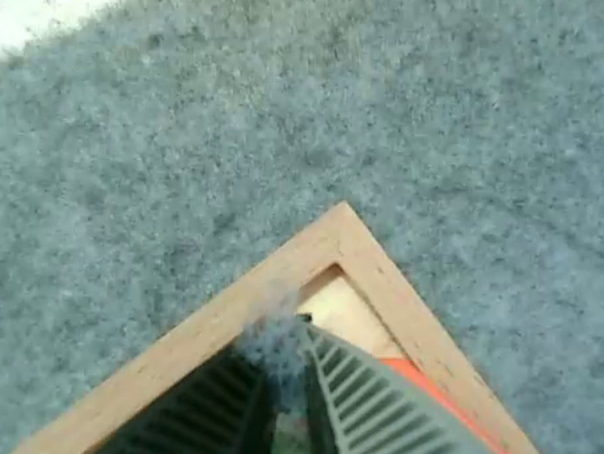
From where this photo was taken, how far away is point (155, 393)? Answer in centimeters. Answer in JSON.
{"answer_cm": 12.8}
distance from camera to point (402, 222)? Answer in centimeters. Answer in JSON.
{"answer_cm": 13.4}
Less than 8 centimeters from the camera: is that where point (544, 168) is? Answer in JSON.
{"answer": false}
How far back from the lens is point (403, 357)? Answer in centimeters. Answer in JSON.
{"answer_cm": 12.6}
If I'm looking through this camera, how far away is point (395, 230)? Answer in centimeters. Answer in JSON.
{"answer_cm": 13.4}
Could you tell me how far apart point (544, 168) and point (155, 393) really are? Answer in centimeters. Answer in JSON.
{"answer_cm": 9.7}
